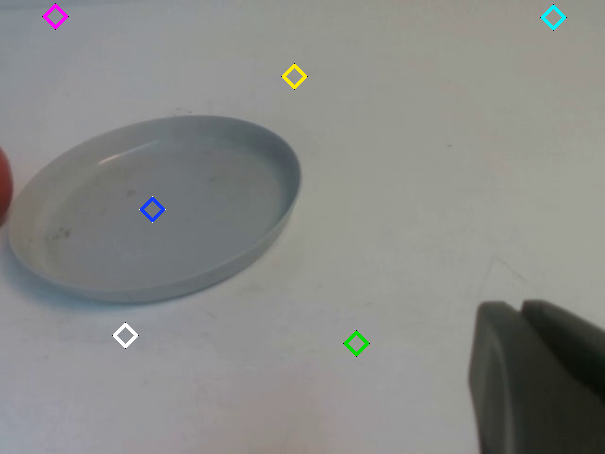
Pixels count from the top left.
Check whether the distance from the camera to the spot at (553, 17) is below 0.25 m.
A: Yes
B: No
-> B: No
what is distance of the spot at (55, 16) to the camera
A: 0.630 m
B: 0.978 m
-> A: 0.630 m
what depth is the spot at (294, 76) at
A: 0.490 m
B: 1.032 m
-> A: 0.490 m
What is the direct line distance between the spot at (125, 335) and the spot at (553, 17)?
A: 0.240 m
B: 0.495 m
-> B: 0.495 m
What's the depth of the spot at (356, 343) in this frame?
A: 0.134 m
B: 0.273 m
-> B: 0.273 m
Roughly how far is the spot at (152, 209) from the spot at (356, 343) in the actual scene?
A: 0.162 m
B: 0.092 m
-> A: 0.162 m
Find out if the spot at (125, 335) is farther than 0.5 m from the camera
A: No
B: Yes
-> A: No
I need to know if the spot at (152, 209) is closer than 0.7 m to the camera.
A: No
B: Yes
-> B: Yes
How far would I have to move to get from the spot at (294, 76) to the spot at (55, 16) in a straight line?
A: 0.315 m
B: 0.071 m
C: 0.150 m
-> A: 0.315 m
